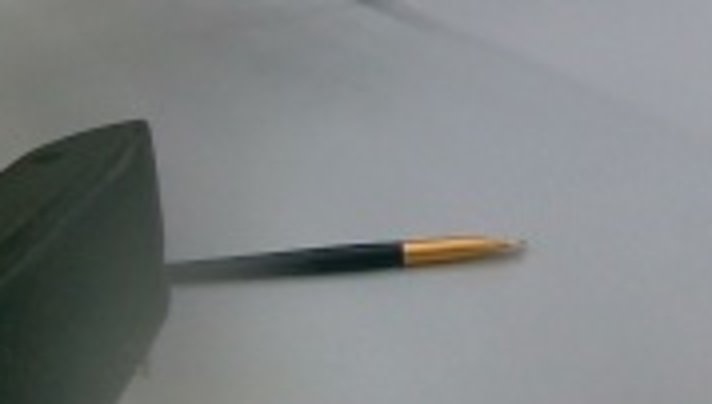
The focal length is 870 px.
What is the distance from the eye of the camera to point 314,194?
331 millimetres

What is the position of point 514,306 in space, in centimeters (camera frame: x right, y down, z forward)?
(5.0, 3.2, 27.3)

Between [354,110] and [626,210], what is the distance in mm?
127

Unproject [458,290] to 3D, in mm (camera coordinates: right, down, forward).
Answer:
(33, 28, 282)

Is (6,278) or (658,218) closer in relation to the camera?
(6,278)

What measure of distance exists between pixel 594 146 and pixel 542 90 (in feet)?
0.153

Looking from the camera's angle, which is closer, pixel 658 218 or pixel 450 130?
pixel 658 218

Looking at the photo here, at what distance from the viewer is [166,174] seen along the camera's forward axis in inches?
13.80

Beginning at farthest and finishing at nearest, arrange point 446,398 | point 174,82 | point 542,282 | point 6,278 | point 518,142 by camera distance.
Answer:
point 174,82
point 518,142
point 542,282
point 446,398
point 6,278

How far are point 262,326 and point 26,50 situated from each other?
236mm

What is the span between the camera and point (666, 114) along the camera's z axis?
34.7 cm

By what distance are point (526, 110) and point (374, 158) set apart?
0.228 ft

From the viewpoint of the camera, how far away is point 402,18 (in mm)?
438

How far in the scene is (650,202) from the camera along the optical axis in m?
0.304

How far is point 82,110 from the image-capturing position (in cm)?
39.6

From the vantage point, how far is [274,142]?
1.183 ft

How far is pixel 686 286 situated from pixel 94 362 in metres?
0.231

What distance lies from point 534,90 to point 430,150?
0.062 meters

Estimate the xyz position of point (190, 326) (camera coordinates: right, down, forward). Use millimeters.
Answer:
(-49, 37, 285)

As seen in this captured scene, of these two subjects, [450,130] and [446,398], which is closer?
[446,398]

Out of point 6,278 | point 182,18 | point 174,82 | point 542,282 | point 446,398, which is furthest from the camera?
point 182,18

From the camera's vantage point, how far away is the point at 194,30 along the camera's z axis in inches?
17.57

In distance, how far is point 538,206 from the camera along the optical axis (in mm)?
310
